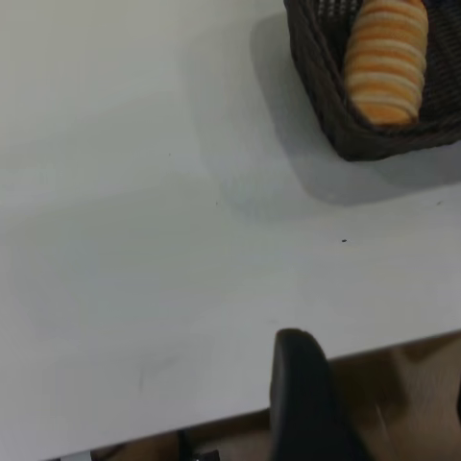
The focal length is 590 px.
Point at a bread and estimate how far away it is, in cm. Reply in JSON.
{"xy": [384, 69], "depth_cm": 46.4}
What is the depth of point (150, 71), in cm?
54.2
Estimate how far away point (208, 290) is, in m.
0.47
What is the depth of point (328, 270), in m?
0.47
